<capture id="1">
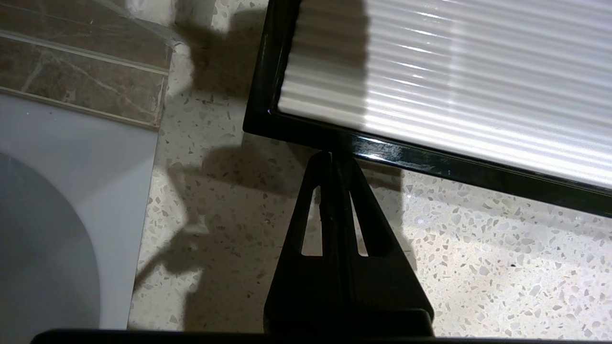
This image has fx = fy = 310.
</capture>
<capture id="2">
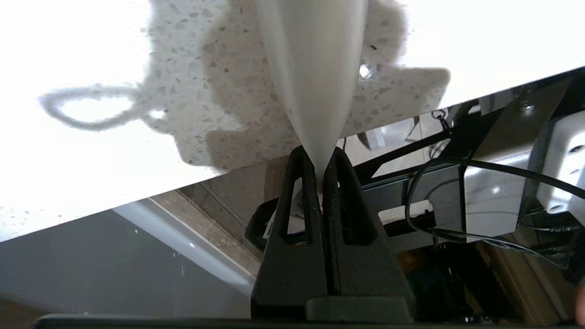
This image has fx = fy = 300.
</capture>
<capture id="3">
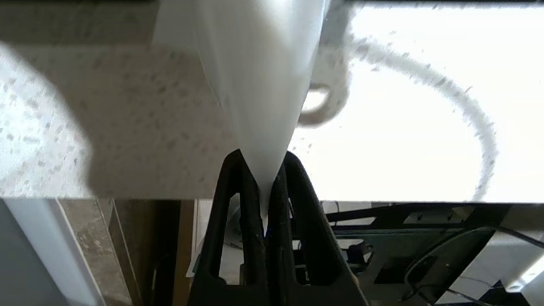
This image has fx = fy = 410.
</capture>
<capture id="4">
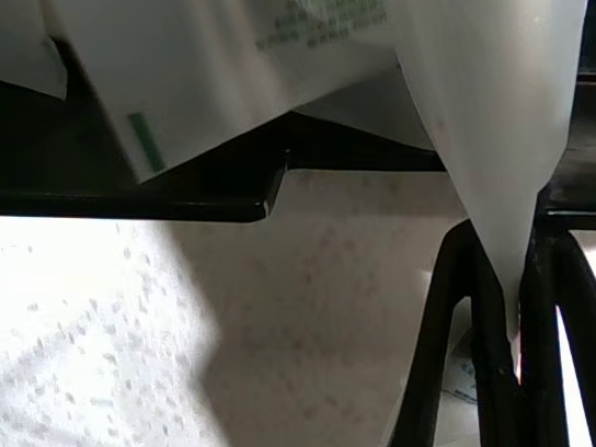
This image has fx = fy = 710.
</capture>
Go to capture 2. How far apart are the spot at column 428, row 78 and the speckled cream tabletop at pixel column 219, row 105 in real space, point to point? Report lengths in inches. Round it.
3
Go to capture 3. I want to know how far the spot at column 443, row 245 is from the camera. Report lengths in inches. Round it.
16
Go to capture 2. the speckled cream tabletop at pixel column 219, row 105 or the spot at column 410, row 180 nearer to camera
speckled cream tabletop at pixel column 219, row 105
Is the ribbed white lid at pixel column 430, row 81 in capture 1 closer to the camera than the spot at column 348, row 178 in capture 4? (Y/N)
Y
